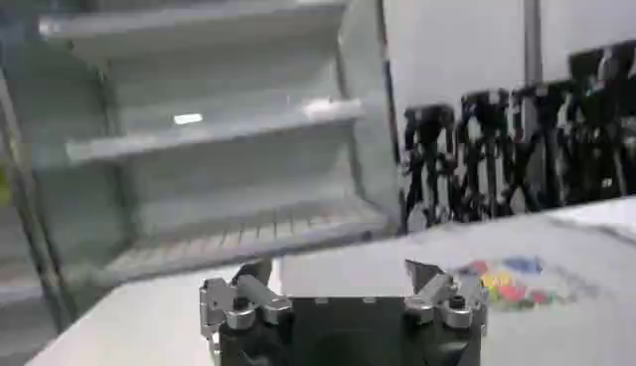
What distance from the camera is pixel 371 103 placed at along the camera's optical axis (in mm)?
1046

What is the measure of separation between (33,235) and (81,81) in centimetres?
57.1

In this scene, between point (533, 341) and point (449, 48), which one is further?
point (449, 48)

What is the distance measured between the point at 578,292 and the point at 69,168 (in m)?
1.22

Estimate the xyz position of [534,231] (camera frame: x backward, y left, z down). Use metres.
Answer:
(-0.633, -0.418, 0.085)

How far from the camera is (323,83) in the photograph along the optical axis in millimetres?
1383

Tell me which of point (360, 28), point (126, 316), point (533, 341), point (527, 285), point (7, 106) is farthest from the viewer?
point (360, 28)

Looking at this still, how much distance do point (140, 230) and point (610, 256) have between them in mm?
1412

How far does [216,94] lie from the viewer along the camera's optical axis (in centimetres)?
131.9

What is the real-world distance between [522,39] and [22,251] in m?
2.43

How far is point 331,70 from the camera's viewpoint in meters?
1.38

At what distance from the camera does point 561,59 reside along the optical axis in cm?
175.3

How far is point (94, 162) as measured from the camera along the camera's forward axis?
1.10 meters

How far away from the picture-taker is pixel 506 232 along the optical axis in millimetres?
648

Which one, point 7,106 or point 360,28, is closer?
point 7,106

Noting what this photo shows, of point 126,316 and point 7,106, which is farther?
point 7,106

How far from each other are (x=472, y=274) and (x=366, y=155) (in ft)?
2.41

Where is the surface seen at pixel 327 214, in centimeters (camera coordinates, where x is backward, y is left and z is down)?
(-120.0, -3.1, 9.8)

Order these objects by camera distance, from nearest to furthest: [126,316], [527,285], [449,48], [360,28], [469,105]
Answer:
[527,285]
[126,316]
[360,28]
[469,105]
[449,48]

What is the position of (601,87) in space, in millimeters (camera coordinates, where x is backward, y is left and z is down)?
(-1320, -1147, -406)

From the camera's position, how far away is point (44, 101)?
0.90 meters

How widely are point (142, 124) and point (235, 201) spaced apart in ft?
1.54

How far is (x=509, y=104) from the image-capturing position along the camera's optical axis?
1.42 m
